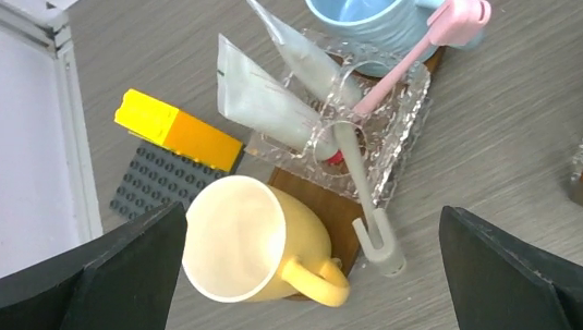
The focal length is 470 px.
1. The spot at <378, 223> is how far from the camera? Use inches.
8.6
2. How far into the scene is the spot at <109, 38>, counting from the camera? Use inches.
24.3
3. what depth is the spot at <353, 211> at
Use inches.
14.9
4. What is the direct line distance between the spot at <59, 147> and the spot at <471, 259>? Use inches.
25.9
5. Depth-wise, how much farther is the spot at <59, 147> than the spot at <521, 194>? Use inches.
12.4
6. Find the distance between the spot at <13, 150> and the camera. Use inches.
23.5
7. Give me the range from the camera to the spot at <471, 259>. Use inches.
4.6
